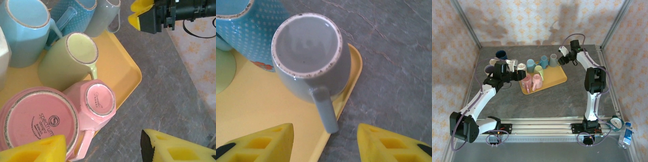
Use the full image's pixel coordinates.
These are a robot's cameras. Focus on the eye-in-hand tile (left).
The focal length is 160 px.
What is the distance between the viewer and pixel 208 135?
59.6 cm

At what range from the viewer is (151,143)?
0.075m

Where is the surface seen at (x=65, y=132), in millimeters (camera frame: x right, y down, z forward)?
(-46, 56, 172)

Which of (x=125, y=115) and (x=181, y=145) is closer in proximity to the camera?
(x=181, y=145)

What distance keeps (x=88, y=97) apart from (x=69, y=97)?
0.089 feet

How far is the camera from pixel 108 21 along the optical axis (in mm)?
369

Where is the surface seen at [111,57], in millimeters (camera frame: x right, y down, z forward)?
(11, -62, 429)

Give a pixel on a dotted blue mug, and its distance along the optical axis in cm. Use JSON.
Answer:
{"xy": [74, 6], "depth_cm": 27.5}

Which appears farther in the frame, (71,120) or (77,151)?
(77,151)

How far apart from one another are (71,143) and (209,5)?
34.3cm

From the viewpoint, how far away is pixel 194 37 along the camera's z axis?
2.355 ft

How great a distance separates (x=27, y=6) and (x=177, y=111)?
1.645 ft

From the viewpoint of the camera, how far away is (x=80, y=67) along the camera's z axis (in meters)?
0.239

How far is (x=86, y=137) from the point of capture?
223 mm

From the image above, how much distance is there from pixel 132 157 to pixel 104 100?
8.01 inches

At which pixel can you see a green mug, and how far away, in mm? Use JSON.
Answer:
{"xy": [68, 59], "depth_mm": 230}

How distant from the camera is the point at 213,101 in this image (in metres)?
0.711

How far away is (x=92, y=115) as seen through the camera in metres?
0.205

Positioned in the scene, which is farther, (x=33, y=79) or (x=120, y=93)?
(x=120, y=93)

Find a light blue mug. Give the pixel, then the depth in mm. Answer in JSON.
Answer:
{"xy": [23, 25], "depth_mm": 198}
